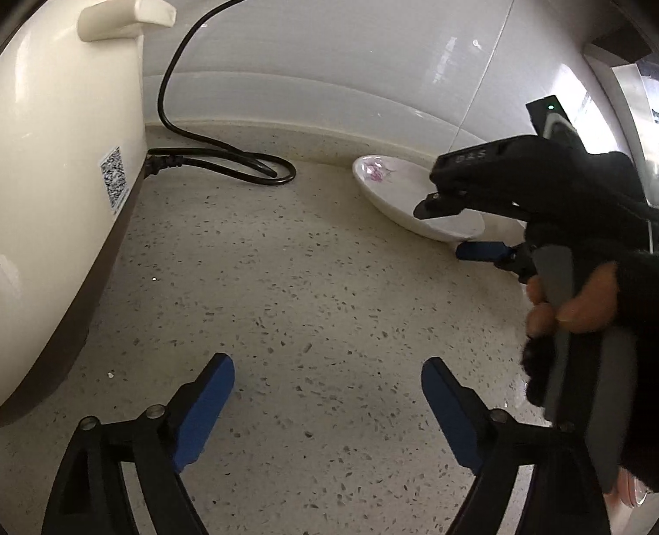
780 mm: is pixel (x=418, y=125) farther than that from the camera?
Nope
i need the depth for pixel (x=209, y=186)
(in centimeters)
23 cm
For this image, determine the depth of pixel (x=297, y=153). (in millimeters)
312 mm
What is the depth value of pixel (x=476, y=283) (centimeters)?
24 cm
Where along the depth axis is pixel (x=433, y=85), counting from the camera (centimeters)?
27 cm
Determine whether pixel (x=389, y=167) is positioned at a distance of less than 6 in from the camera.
Nope
